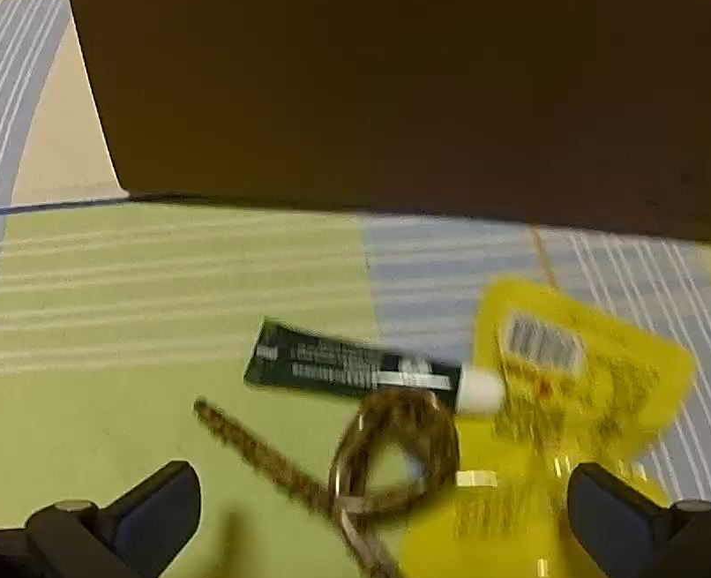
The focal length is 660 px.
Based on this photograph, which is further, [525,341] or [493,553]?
[525,341]

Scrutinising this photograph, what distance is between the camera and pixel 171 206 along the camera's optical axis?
0.836ft

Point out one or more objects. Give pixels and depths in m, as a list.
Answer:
- white cap [482, 390]: 0.203 m
- large brown open box [487, 78]: 0.198 m
- yellow pouch [562, 446]: 0.188 m

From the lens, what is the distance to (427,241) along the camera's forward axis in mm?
253

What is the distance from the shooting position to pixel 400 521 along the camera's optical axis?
0.627 feet

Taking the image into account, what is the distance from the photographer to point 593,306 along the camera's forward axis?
0.222 m

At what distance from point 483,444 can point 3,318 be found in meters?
0.178

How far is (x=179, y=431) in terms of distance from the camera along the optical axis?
0.204 metres

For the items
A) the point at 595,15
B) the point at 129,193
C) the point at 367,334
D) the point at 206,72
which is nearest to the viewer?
the point at 595,15

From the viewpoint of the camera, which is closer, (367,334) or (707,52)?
(707,52)

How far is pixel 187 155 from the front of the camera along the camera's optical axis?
233mm

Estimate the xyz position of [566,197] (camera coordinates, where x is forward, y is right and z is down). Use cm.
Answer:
(24.4, 8.1, -3.6)

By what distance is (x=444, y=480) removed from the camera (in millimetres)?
193

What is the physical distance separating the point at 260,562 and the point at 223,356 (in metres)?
0.071

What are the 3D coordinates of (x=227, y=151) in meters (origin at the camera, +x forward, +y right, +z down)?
(0.231, -0.046, -0.050)

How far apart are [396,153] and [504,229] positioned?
58 mm

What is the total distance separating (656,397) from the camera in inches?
8.13
